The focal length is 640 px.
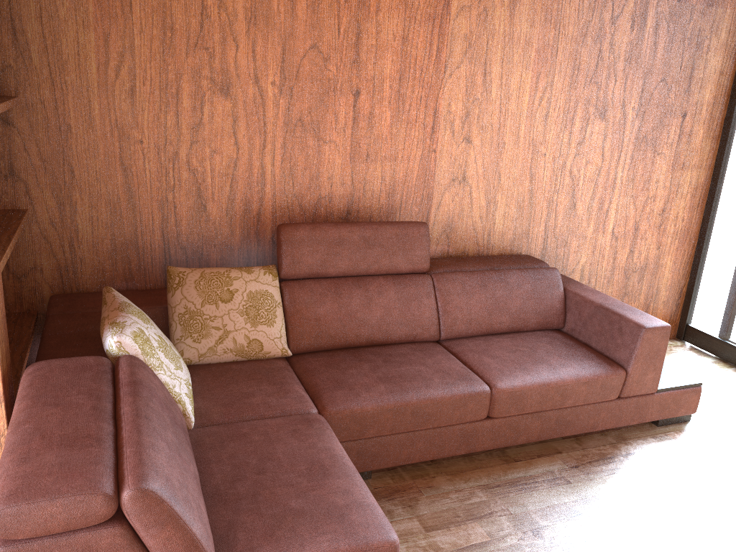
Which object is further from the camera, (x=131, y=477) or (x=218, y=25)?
(x=218, y=25)

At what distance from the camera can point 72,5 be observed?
82.5 inches

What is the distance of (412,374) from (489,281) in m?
0.66

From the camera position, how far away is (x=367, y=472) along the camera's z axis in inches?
85.1

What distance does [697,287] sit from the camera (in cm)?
356

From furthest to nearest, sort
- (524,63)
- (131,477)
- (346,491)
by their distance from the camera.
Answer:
(524,63) → (346,491) → (131,477)

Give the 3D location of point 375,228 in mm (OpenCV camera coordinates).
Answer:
(-12, -204, 2523)

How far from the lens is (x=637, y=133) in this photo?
124 inches

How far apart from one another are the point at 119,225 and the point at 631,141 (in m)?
2.39

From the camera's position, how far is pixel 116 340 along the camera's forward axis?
5.54ft

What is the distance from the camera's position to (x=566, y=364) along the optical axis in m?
2.44

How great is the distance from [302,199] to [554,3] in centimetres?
139

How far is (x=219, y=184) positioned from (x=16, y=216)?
70 centimetres

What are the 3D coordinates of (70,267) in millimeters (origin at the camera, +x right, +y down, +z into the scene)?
(-1128, -44, 2336)

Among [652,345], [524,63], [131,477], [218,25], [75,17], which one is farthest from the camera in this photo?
[524,63]

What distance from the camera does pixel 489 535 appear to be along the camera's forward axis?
76.3 inches

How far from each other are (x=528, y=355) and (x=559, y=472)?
45 cm

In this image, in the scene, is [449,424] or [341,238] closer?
[449,424]

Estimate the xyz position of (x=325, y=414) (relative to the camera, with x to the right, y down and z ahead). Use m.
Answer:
(-0.17, 0.42, 2.01)

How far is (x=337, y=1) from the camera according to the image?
95.0 inches

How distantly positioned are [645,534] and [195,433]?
1414mm

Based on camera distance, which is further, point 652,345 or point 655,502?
point 652,345

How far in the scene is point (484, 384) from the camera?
7.39ft
